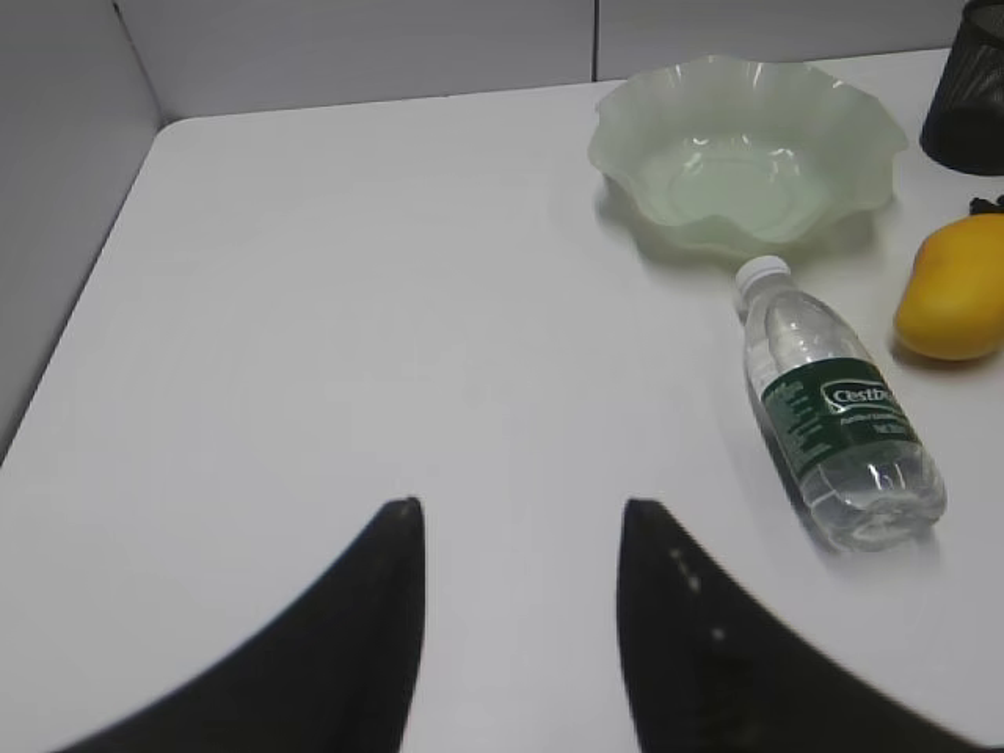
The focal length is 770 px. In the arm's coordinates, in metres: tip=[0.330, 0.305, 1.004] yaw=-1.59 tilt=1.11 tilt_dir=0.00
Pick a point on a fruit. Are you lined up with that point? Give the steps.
Fruit: pixel (949, 317)
Going straight down, the gripper lands: below the picture
Gap right in the picture ~ 0.231 m
Gap up in the picture ~ 0.246 m
Picture right, in the arm's axes = (cos(yaw), sin(yaw)) = (cos(-1.59), sin(-1.59)) = (-0.019, -1.000)
Picture up, in the arm's axes = (-sin(yaw), cos(yaw)) = (1.000, -0.019)
Move = gap right * picture right + gap up * picture up = 0.231 * (-0.019, -1.000) + 0.246 * (1.000, -0.019) = (0.242, -0.236) m
Goal = tip + move = (0.330, 0.305) + (0.242, -0.236) = (0.572, 0.069) m
Length of the move = sqrt(0.242**2 + (-0.236)**2) = 0.338 m
Lined up (within 0.02 m)? 0.338 >= 0.02, so no
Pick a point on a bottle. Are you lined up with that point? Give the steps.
Bottle: pixel (866, 474)
Going straight down, the gripper lands: below the picture
Gap right in the picture ~ 0.149 m
Gap up in the picture ~ 0.137 m
Picture right, in the arm's axes = (cos(yaw), sin(yaw)) = (cos(-1.59), sin(-1.59)) = (-0.019, -1.000)
Picture up, in the arm's axes = (-sin(yaw), cos(yaw)) = (1.000, -0.019)
Move = gap right * picture right + gap up * picture up = 0.149 * (-0.019, -1.000) + 0.137 * (1.000, -0.019) = (0.134, -0.152) m
Goal = tip + move = (0.330, 0.305) + (0.134, -0.152) = (0.464, 0.153) m
Length of the move = sqrt(0.134**2 + (-0.152)**2) = 0.203 m
Lined up (within 0.02 m)? 0.203 >= 0.02, so no
